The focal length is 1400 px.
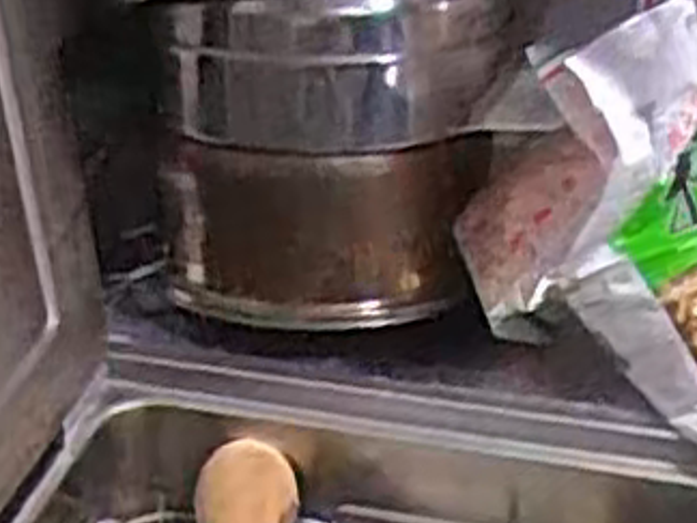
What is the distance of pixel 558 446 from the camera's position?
0.840m

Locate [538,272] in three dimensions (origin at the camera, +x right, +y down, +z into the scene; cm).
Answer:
(11.1, 0.7, 81.8)

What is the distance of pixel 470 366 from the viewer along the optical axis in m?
0.892

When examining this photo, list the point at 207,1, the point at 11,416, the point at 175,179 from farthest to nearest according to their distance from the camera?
the point at 175,179, the point at 207,1, the point at 11,416

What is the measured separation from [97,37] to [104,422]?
0.235m

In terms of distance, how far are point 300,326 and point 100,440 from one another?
143 mm

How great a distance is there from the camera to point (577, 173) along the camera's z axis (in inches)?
31.17

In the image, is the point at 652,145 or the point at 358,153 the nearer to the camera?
the point at 652,145

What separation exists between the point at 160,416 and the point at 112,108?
0.667ft

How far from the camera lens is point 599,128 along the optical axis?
0.762 meters

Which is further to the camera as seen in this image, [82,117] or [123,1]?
[82,117]

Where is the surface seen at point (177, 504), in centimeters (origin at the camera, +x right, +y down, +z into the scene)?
(-11.2, 15.9, 90.4)

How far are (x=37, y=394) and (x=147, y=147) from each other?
0.781 feet

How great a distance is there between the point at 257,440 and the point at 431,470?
4.32 inches

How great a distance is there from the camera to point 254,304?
86.7cm

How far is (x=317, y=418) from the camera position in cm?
86.3

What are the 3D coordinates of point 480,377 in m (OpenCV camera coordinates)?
(0.082, 0.072, 0.862)

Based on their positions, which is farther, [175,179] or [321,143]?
[175,179]

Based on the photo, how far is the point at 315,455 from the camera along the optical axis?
2.840ft

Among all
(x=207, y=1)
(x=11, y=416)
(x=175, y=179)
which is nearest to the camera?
(x=11, y=416)

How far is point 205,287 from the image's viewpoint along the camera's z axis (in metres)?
0.909

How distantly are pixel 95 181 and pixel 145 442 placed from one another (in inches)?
8.02

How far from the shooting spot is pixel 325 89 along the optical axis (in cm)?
81.6
